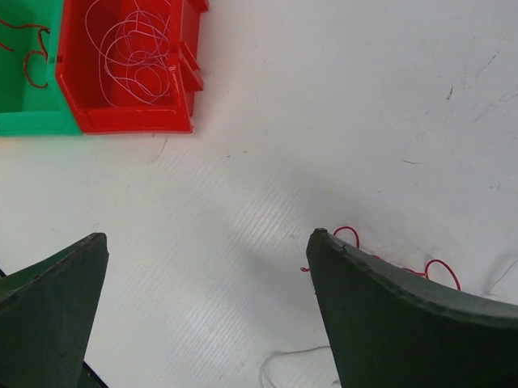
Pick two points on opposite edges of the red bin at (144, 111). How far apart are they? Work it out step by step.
Real size ≈ 13.0 cm
Opposite edges: (56, 67), (198, 67)
Size in pixels = 198 - 56 = 142 px
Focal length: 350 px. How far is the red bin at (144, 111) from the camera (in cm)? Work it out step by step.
Depth = focal length * real size / size in pixels = 350 * 13.0 / 142 = 32.0 cm
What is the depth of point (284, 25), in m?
0.347
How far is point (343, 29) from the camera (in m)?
0.331
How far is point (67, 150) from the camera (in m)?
0.400
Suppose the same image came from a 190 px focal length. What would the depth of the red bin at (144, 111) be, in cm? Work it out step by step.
Depth = focal length * real size / size in pixels = 190 * 13.0 / 142 = 17.4 cm
